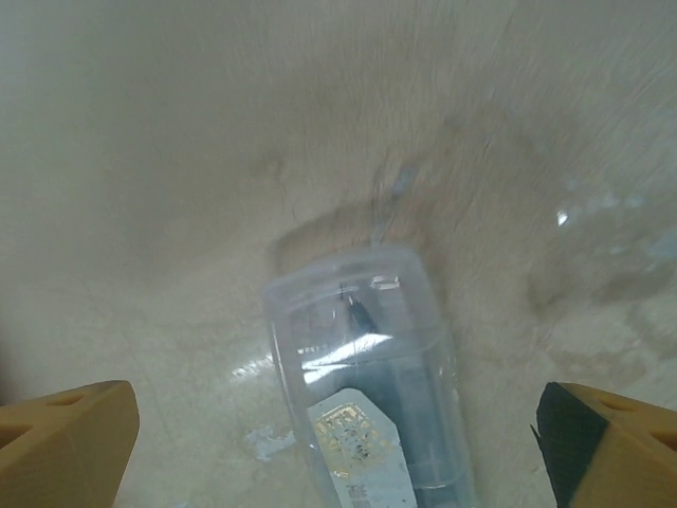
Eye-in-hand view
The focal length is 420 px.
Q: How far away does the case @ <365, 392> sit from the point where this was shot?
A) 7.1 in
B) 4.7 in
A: B)
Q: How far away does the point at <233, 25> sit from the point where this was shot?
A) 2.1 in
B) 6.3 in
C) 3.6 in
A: C)
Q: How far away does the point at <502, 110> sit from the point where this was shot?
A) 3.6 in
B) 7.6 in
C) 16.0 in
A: A)
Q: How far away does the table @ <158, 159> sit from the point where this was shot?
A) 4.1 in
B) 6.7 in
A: A)
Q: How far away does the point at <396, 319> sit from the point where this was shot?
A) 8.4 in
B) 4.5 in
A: B)
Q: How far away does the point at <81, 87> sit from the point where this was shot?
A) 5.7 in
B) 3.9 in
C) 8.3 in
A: B)
